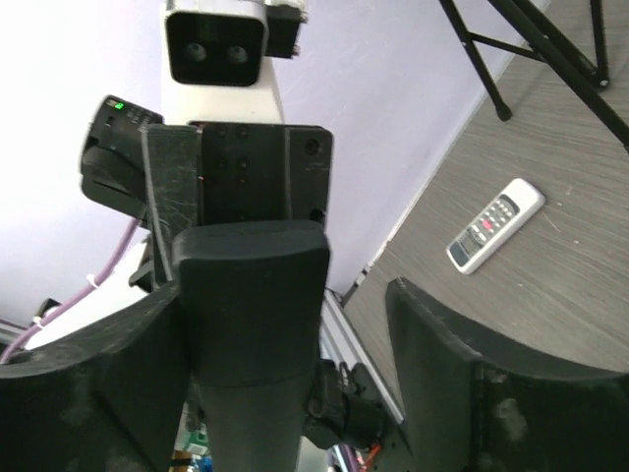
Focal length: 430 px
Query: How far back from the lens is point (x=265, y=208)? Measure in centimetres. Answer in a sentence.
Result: From the lens, point (x=265, y=208) is about 19.9 cm away.
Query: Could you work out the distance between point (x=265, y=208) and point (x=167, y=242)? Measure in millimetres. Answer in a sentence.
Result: The real-world distance between point (x=265, y=208) and point (x=167, y=242) is approximately 48 mm.
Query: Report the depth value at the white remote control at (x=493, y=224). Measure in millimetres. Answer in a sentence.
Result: From the viewpoint of this photo, the white remote control at (x=493, y=224) is 534 mm away.
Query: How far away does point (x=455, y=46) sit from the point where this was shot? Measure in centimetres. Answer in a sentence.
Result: In this image, the depth of point (x=455, y=46) is roughly 72.1 cm.
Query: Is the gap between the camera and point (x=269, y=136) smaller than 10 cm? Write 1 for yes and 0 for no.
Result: 0
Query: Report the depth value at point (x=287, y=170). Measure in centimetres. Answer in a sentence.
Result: The camera is separated from point (x=287, y=170) by 19.1 cm.
